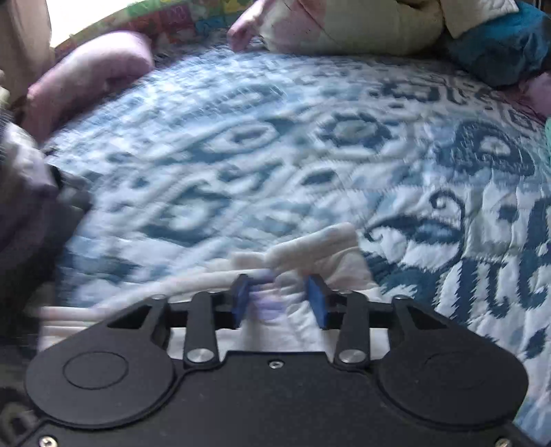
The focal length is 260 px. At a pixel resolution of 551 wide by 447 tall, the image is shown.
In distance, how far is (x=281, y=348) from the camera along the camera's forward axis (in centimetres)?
12.8

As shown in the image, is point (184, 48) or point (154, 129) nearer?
point (154, 129)

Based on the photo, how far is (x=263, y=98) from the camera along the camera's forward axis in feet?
1.289

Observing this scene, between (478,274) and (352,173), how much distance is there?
147mm

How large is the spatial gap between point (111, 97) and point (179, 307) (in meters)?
0.973

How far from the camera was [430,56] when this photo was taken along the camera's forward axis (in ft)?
1.792

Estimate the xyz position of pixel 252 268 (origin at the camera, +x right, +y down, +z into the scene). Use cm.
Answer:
(-1.6, 3.0, 16.2)

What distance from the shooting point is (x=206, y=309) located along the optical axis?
85mm

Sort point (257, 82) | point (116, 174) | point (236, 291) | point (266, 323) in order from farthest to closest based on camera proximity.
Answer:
point (257, 82), point (116, 174), point (266, 323), point (236, 291)

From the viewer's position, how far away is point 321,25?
1.702ft

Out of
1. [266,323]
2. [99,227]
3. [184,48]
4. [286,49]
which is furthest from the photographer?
[184,48]

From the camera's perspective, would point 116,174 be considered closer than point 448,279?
No

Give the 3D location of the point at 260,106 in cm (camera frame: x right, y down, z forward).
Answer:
(-2.5, -17.8, 36.9)

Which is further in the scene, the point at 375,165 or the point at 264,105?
the point at 264,105

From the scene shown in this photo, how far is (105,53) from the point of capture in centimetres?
64.6

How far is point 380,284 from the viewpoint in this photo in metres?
0.157

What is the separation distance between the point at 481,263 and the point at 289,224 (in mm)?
160

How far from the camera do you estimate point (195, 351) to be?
2.40 inches

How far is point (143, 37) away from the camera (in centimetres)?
90.6

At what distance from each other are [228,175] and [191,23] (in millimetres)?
1315

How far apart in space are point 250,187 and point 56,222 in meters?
0.227

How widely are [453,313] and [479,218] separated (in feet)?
0.328

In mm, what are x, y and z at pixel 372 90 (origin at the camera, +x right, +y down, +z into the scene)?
(161, -220, 372)
